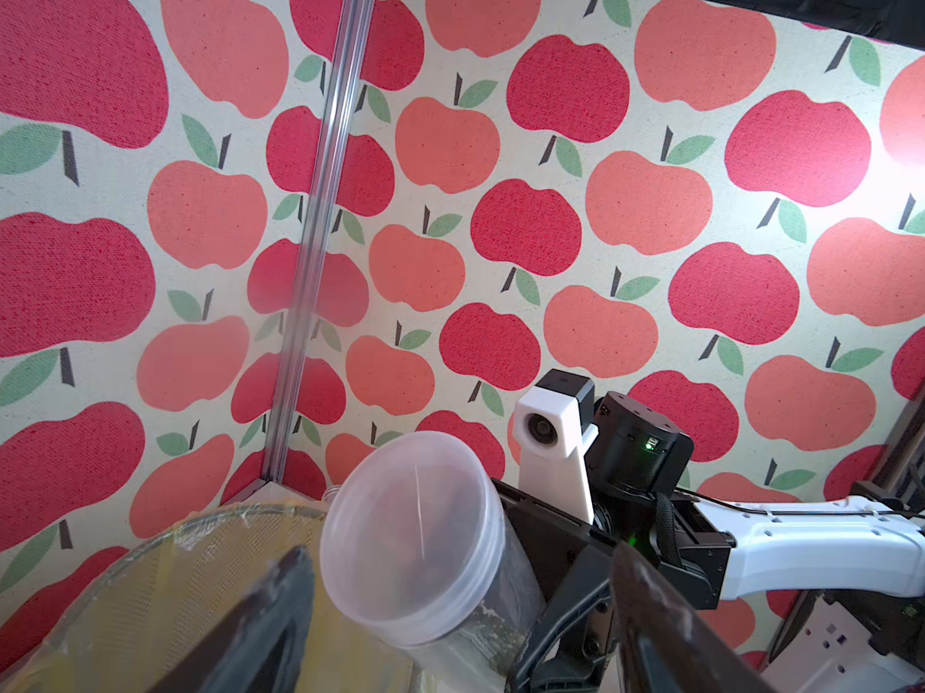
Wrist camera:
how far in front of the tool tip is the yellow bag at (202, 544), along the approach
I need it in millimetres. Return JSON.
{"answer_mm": 162}
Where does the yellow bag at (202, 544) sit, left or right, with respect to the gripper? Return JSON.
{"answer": "left"}
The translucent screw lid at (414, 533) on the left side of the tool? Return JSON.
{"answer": true}
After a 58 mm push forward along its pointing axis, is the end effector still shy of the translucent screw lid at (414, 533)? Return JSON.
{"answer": false}
